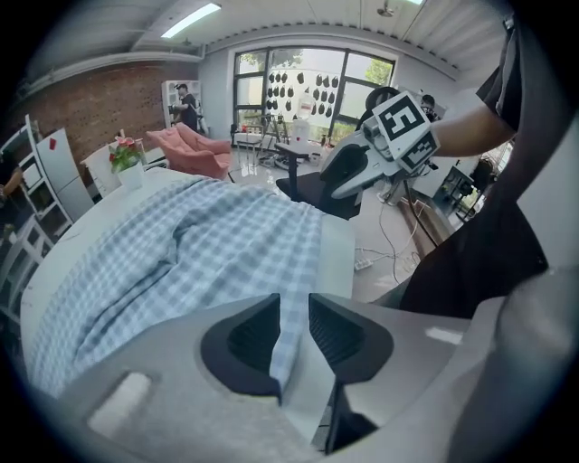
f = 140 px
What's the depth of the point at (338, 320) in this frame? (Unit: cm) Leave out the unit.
8
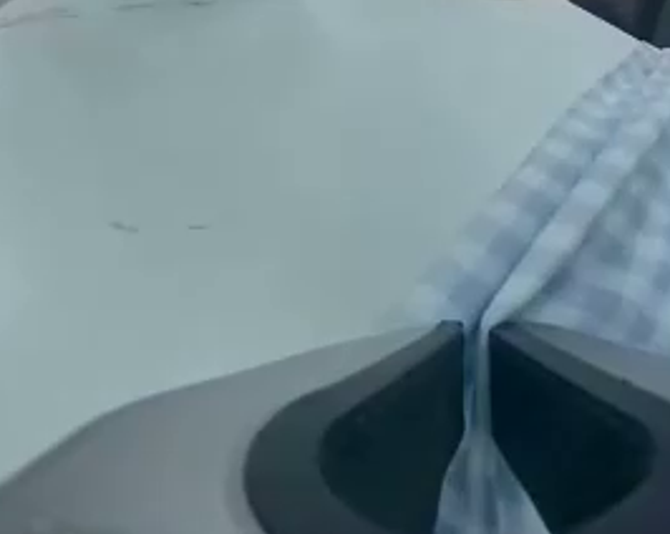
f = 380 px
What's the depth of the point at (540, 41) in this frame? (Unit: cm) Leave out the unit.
16
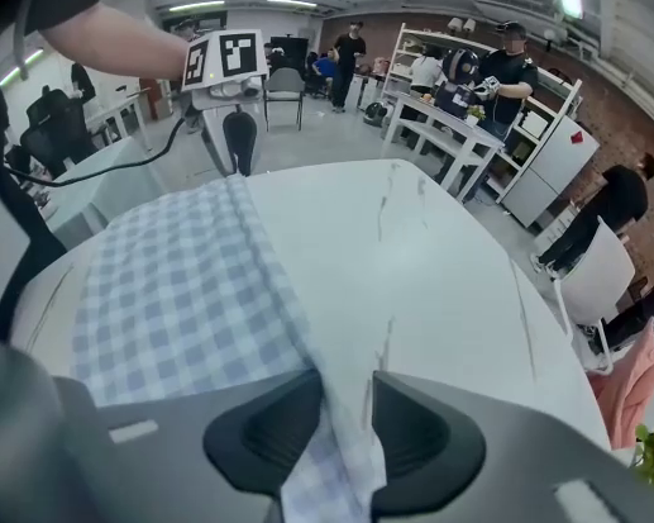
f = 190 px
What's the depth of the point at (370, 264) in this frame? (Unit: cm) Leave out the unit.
17
